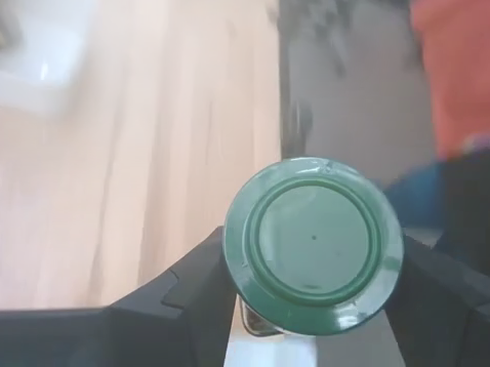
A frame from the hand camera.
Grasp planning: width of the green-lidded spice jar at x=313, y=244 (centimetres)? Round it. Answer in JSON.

{"estimate_cm": 4}

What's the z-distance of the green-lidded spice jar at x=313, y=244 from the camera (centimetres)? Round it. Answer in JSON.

{"estimate_cm": 8}

